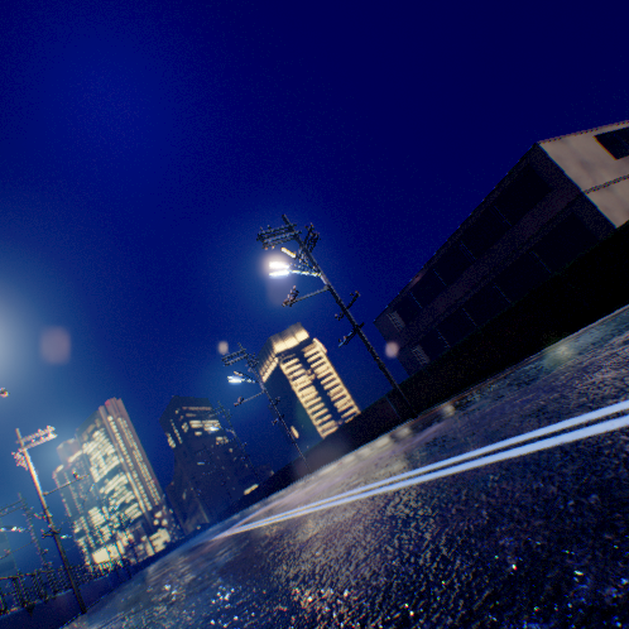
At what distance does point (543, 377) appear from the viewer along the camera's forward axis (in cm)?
482

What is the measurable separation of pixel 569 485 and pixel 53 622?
69.4 feet

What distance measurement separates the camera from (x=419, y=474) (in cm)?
325

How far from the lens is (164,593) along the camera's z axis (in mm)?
5649

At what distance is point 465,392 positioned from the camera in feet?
39.0

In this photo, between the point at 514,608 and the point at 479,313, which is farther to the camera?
the point at 479,313

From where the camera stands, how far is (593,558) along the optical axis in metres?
0.94

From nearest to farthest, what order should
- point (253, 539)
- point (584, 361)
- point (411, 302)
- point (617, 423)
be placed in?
point (617, 423), point (584, 361), point (253, 539), point (411, 302)

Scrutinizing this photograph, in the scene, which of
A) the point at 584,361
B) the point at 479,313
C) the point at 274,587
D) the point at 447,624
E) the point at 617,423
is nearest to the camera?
the point at 447,624

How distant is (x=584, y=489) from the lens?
1.32 metres

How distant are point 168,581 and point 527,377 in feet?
24.2

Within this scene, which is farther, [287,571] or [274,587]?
[287,571]

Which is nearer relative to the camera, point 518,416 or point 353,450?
point 518,416

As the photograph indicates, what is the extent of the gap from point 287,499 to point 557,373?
8.97 metres

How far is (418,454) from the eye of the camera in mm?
4511

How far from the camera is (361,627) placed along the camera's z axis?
4.01 feet

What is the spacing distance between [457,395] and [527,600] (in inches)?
480

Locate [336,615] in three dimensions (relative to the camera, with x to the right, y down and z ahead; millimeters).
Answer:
(82, 1125, 1415)

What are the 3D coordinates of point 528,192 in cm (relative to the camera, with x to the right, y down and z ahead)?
(1019, -568, 2045)

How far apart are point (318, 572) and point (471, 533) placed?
40.5 inches

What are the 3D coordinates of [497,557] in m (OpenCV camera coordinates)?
(0.55, 0.74, 1.19)

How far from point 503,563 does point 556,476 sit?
0.59 m

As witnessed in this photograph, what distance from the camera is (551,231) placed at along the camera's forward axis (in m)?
19.6
